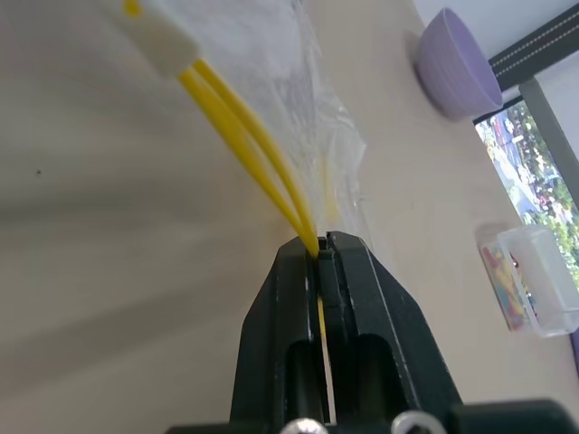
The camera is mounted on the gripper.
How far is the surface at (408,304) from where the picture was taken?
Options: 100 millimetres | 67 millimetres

67 millimetres

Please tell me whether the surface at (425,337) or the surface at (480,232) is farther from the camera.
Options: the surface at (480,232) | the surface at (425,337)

the surface at (480,232)

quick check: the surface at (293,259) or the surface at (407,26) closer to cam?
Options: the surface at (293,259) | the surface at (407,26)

the surface at (293,259)

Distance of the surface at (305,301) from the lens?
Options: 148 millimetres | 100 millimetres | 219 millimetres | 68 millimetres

68 millimetres

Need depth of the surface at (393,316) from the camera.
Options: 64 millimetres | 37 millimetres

64 millimetres

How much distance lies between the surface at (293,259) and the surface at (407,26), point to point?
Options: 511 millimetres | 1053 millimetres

511 millimetres

